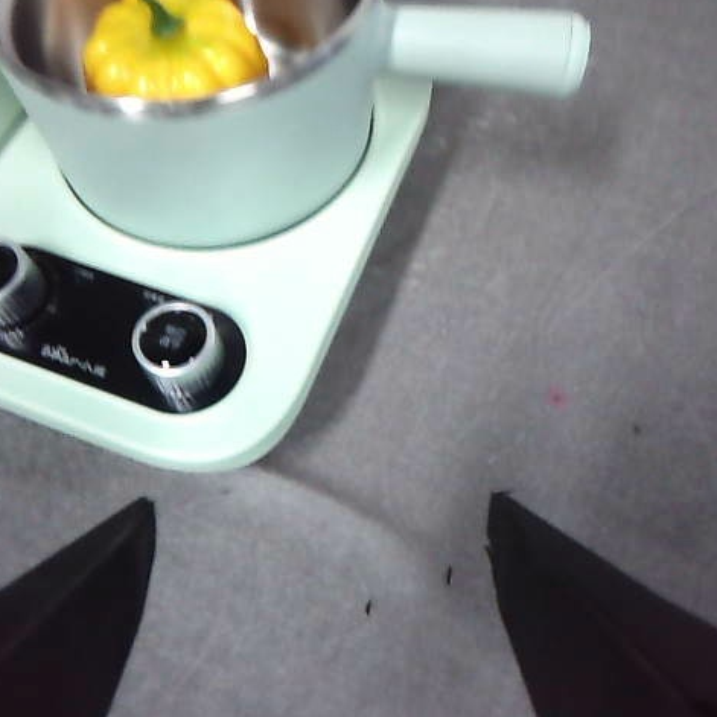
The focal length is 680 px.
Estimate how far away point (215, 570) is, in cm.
30.0
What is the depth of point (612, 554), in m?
0.297
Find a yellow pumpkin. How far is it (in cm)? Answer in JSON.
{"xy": [172, 47], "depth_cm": 29.1}
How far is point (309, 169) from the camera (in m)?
0.286
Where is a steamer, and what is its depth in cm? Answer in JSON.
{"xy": [218, 151], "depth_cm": 25.1}
